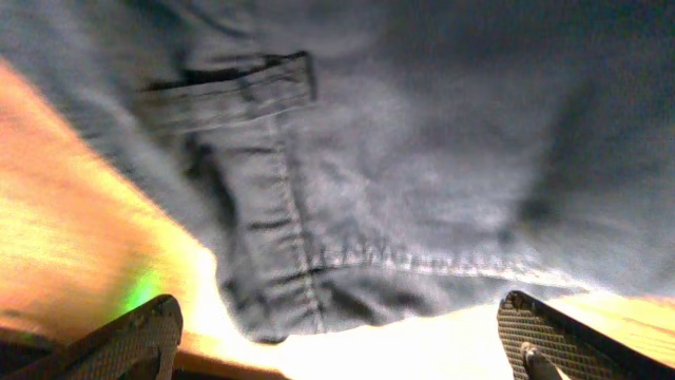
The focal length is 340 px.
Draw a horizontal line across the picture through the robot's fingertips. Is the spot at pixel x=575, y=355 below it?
yes
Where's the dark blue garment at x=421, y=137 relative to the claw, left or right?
right
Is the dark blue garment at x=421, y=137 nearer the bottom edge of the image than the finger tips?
no
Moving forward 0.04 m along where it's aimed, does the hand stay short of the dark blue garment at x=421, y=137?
no
